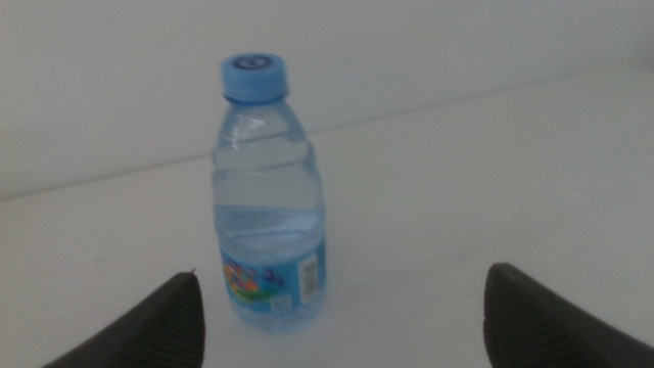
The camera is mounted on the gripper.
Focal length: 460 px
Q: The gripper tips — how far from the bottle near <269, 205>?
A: Looks like 5.4 in.
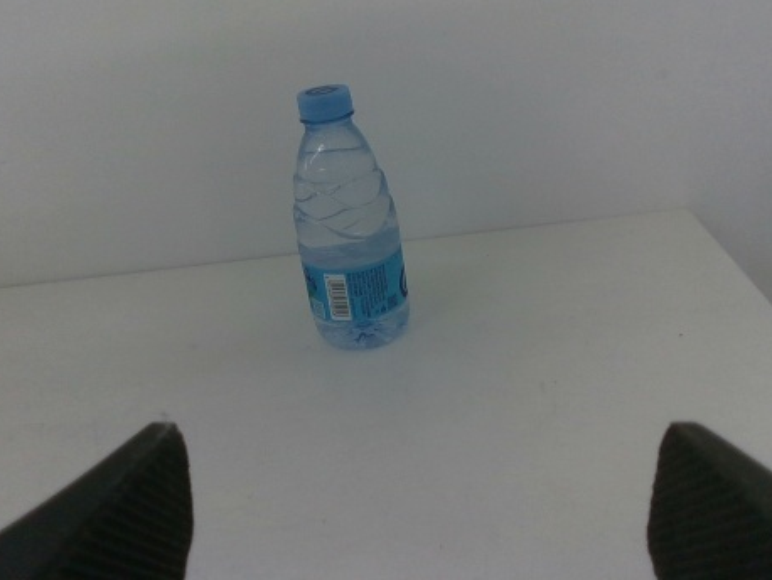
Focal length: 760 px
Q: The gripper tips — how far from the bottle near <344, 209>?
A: Looks like 13.4 in.
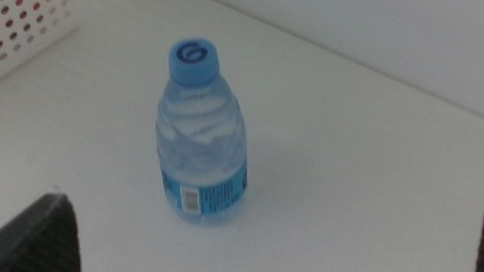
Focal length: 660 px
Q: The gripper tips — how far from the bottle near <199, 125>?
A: Looks like 12.5 in.
